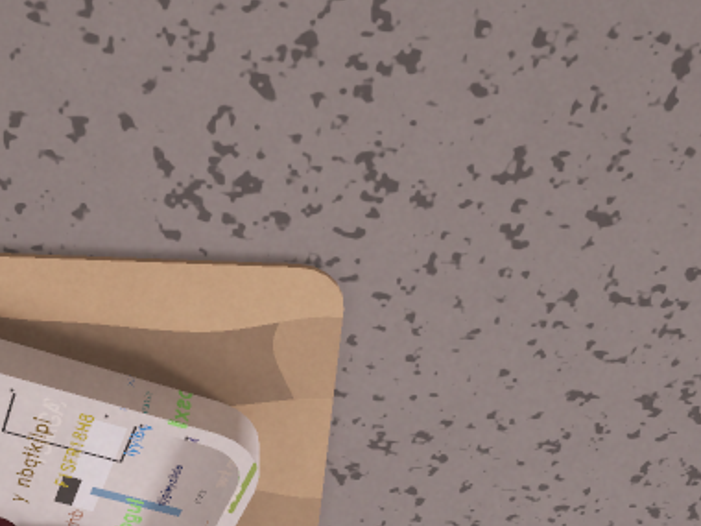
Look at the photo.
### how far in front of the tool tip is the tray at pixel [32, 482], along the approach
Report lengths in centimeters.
~9.7 centimeters

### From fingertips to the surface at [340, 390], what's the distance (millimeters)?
~137 millimeters

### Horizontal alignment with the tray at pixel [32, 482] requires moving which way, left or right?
left

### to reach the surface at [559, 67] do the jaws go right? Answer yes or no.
yes

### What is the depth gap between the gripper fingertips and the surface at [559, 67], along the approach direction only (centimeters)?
~10.3 centimeters

